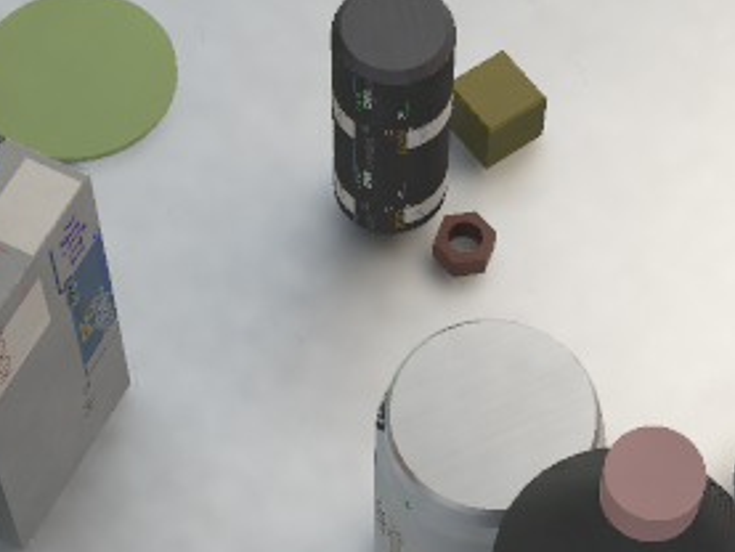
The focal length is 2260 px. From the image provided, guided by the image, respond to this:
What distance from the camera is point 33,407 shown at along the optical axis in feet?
2.98

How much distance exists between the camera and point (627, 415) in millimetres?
1008

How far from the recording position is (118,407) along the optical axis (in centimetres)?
101.0

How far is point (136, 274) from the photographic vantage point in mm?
1042

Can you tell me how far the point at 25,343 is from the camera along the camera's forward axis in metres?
0.87
